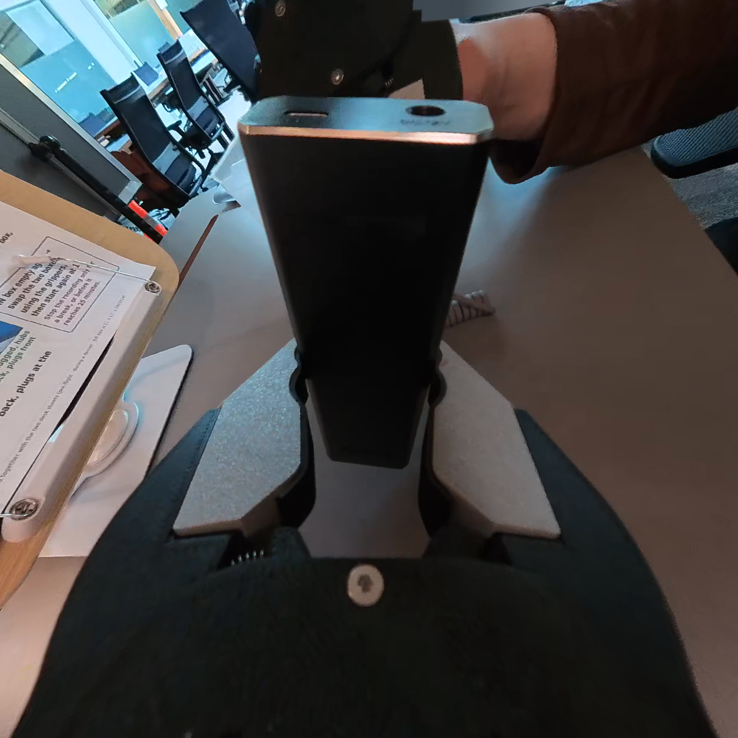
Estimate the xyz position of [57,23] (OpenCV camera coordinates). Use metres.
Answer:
(-4.638, -5.135, 4.604)

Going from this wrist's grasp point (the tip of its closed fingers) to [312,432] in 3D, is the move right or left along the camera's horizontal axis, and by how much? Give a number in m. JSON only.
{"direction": "left", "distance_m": 0.044}

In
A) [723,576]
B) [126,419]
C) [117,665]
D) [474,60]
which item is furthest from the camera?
[126,419]

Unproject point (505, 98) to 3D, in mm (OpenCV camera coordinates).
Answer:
(89, -176, 202)

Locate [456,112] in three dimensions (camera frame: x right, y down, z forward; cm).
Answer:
(1.8, -5.2, 6.3)

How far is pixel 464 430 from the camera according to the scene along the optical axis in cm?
8.4

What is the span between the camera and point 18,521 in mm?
179

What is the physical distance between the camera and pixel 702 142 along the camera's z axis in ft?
0.983

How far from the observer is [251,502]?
0.066m

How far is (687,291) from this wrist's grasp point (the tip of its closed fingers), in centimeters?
19.1

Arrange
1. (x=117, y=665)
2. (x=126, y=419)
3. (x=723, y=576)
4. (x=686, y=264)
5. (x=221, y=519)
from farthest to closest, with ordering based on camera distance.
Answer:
(x=126, y=419) → (x=686, y=264) → (x=723, y=576) → (x=221, y=519) → (x=117, y=665)

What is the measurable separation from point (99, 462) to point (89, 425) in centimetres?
14.5

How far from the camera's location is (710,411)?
0.149m

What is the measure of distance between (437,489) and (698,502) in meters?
0.148

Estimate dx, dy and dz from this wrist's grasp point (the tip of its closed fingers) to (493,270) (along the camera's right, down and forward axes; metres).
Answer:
(0.101, -0.065, 0.097)

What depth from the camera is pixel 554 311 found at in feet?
0.687

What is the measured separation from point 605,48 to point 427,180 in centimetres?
25.8

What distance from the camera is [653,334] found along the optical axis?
0.177 meters

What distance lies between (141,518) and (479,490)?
2.80 inches

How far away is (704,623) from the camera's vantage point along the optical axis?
118 mm

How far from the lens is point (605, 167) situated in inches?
10.00

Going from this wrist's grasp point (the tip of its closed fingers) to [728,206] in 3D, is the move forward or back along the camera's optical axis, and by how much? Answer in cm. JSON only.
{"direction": "forward", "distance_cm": 81.4}

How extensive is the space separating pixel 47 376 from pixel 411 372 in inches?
10.90

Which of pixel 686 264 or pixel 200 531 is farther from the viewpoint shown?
pixel 686 264

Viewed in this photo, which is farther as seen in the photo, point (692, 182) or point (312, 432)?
point (692, 182)

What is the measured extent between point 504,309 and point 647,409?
103mm
